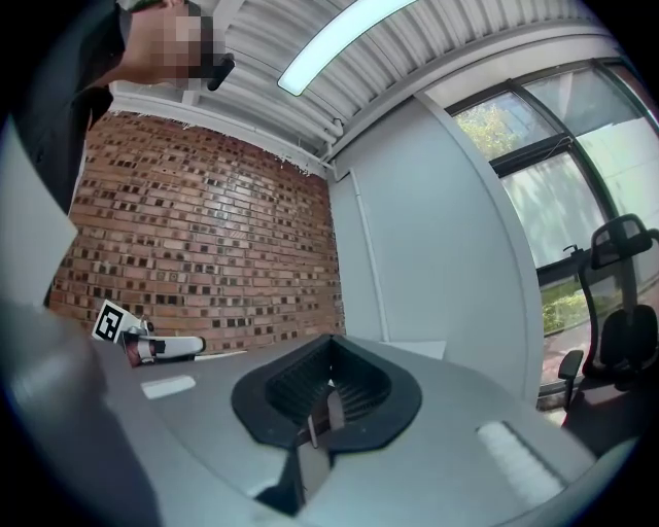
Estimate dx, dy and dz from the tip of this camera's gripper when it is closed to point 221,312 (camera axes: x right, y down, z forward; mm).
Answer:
(-618, 254, 633)

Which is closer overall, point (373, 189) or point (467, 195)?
point (467, 195)

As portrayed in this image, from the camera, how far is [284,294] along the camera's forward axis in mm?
1042

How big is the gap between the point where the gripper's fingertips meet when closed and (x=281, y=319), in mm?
997

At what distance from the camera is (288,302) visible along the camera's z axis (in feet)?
3.433

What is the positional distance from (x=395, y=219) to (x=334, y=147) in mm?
1197

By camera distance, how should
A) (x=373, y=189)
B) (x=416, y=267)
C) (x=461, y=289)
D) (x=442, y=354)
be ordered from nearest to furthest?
(x=442, y=354), (x=461, y=289), (x=416, y=267), (x=373, y=189)

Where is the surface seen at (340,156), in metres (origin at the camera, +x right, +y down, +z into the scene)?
(0.090, -1.222, 1.683)

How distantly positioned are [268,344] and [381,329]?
31.23 inches

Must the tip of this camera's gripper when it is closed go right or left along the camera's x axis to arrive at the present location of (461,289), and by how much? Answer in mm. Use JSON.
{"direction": "right", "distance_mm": 743}

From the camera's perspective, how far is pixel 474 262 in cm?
69.4

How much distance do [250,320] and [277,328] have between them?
18.5cm

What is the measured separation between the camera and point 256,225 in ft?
3.388

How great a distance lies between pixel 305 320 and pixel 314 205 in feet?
3.529

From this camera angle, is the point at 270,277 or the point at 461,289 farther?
the point at 270,277

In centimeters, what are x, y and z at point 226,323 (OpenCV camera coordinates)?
(-60.2, 37.1, 73.6)

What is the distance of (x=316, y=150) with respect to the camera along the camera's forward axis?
5.956ft

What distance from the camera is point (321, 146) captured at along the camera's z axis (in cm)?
176.3

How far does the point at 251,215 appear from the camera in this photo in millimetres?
1025

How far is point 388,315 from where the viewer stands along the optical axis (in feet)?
3.437

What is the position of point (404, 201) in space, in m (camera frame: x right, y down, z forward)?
(0.531, -0.423, 1.060)

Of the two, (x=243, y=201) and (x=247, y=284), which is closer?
(x=247, y=284)

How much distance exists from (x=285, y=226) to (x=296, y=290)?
1.676 ft

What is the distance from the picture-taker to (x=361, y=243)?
1314mm

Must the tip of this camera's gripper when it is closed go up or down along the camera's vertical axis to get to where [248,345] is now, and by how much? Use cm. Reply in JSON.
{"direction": "down", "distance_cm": 46.4}

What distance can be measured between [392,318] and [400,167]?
1178 millimetres

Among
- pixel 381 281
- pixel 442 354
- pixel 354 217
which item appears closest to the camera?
pixel 442 354
